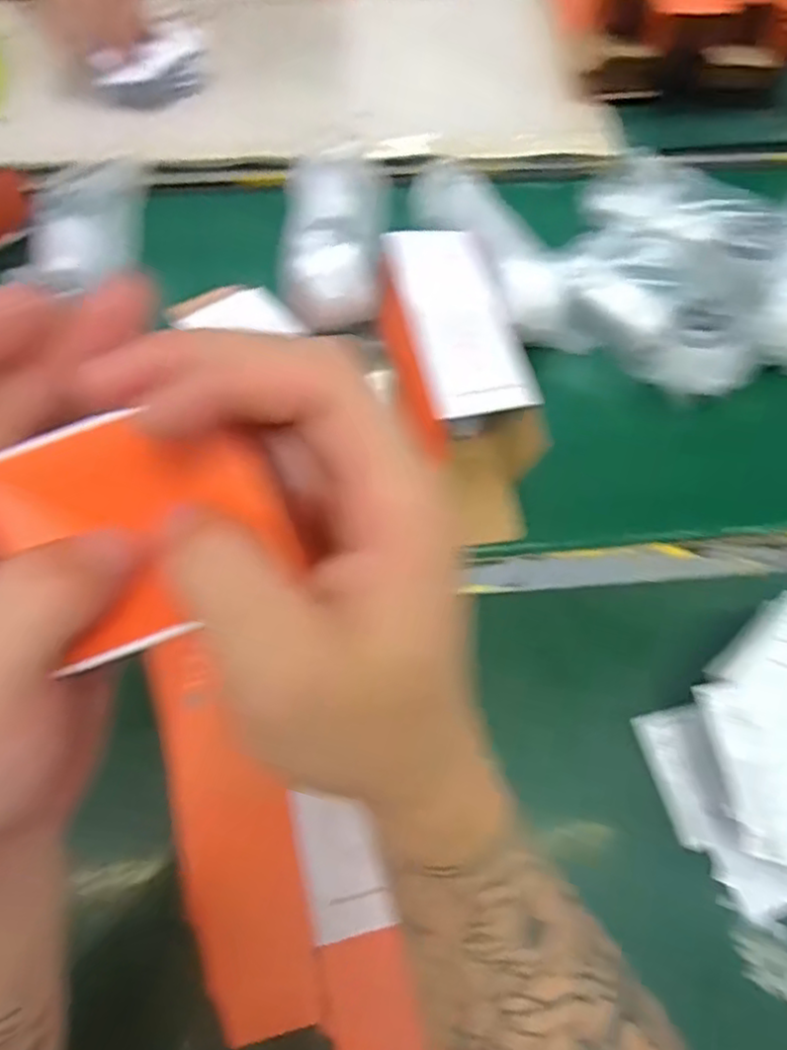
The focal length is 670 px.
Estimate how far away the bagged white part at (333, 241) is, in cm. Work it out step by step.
Endpoints: (342, 150), (320, 332)
Actual size ≈ 14.4 cm
Size in pixels = √((342 − 320)² + (332 − 150)²) = 183 px
Depth = focal length × actual size ÷ size in pixels = 670 × 14.4 ÷ 183 = 52.7 cm
